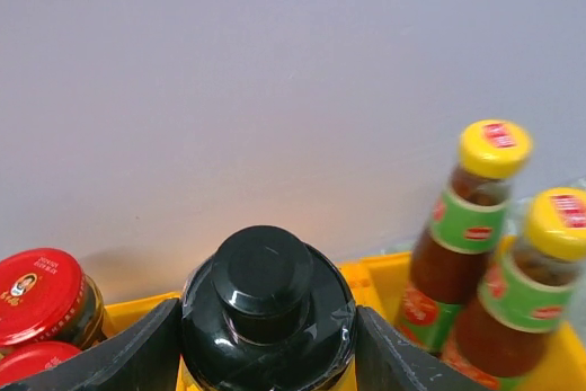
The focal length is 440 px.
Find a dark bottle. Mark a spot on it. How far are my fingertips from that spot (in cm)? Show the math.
Where the fingertips would meet: pixel (272, 314), depth: about 14.9 cm
Dark bottle: pixel (271, 331), depth: about 11.3 cm
Ahead = object depth - fingertip depth = 11.3 - 14.9 = -3.6 cm
Right of the fingertips: about 0.1 cm
Down from the fingertips: about 0.0 cm
Total distance = sqrt(ahead^2 + right^2 + down^2) = sqrt((-3.6)^2 + 0.1^2 + 0.0^2) = 3.6 cm
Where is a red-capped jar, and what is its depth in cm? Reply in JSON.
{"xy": [37, 295], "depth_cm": 24.1}
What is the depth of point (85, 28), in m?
0.205
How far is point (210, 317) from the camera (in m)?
0.123
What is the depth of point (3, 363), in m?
0.216
